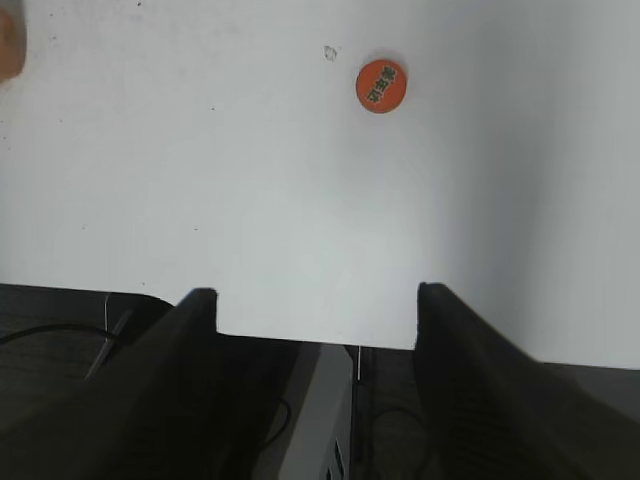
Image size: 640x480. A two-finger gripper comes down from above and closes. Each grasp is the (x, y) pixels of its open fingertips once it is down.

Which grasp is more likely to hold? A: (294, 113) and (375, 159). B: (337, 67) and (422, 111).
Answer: B

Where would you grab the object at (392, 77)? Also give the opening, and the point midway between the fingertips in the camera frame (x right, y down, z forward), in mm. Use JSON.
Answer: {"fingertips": [[339, 98], [426, 76]], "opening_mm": 51, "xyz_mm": [35, -78, 285]}

